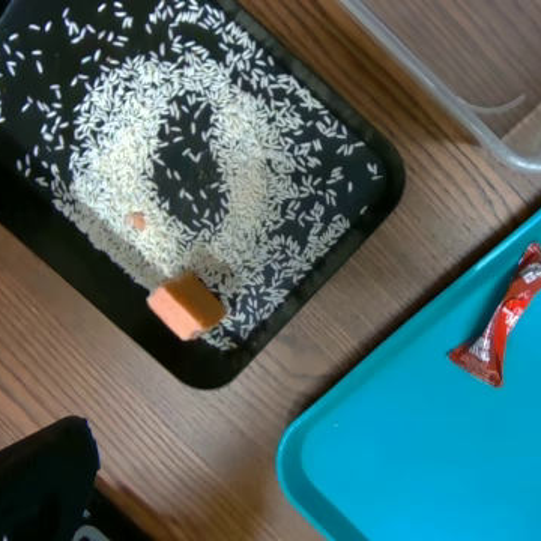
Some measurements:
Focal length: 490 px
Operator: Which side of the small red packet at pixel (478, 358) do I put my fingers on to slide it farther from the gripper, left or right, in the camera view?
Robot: left
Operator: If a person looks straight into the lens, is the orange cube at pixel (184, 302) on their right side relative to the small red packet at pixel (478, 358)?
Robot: yes
